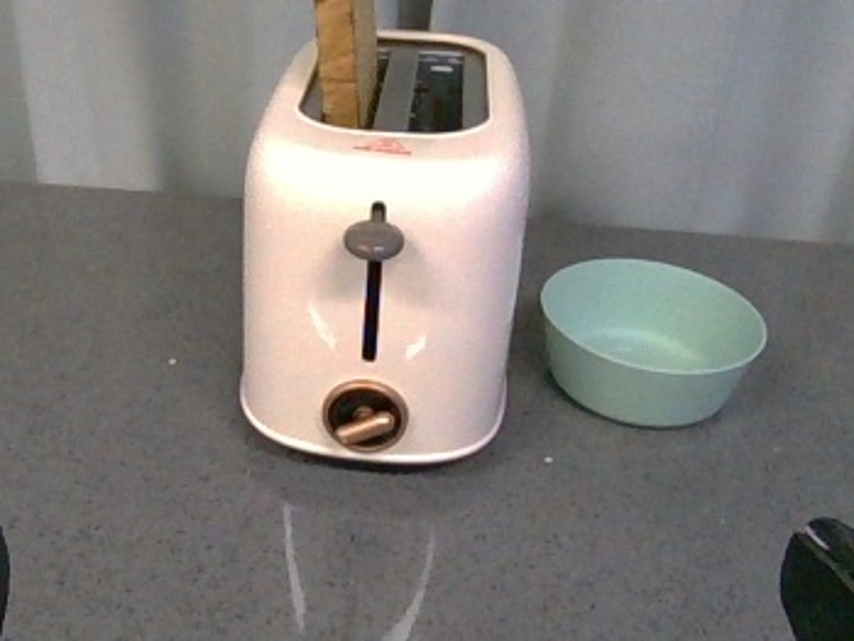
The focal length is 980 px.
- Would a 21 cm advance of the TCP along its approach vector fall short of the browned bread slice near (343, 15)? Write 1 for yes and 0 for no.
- 1
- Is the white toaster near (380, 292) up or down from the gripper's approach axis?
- down
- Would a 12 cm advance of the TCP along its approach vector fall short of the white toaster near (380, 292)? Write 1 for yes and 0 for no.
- 1
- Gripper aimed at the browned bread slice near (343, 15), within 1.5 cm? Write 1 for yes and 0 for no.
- 0
